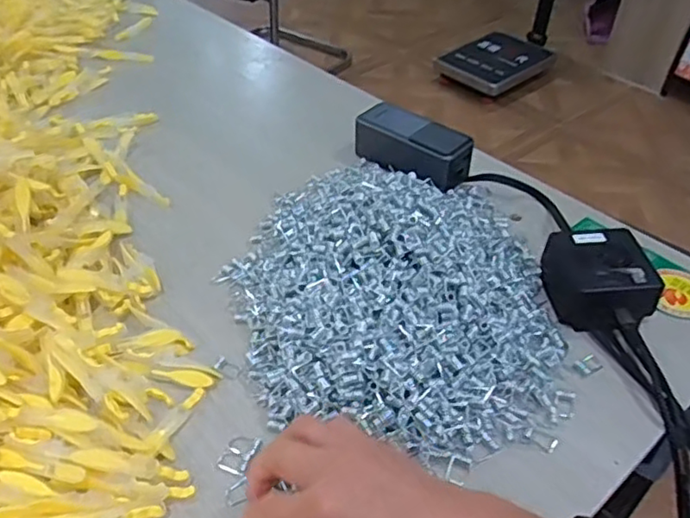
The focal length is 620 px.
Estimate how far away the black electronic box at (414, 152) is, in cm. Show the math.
Opposite edges: (355, 122), (469, 168)
Physical span ~ 13.7 cm
Apparent span = sqrt((469 - 355)**2 + (168 - 122)**2) = 123 px
Distance from the camera = focal length * physical span / apparent span = 620 * 13.7 / 123 = 69.1 cm
